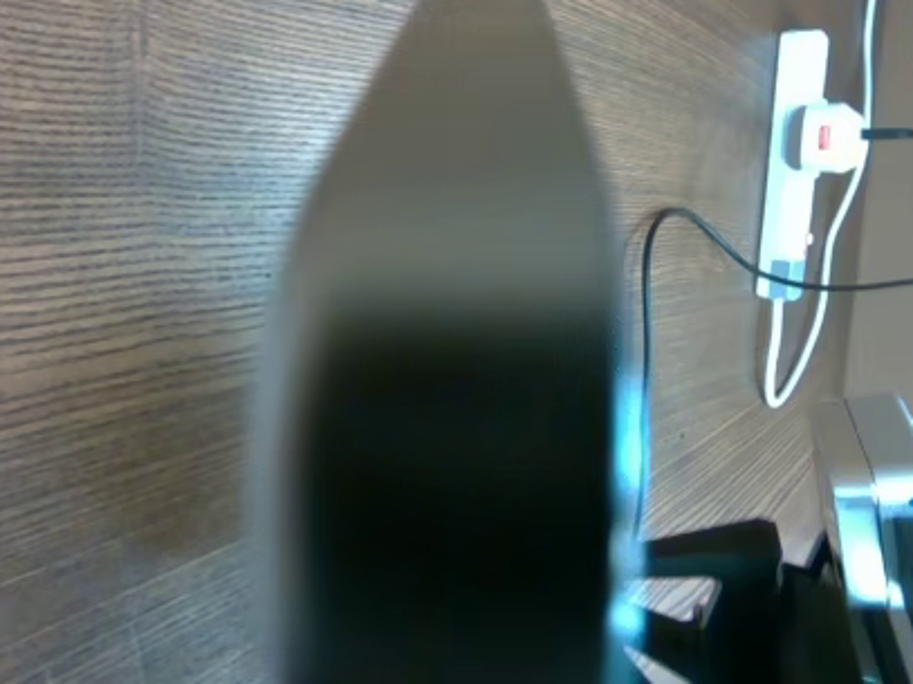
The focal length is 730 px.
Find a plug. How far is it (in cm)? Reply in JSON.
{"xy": [831, 149], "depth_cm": 51.5}
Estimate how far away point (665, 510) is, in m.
0.460
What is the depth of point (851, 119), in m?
0.512
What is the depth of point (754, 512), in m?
0.635
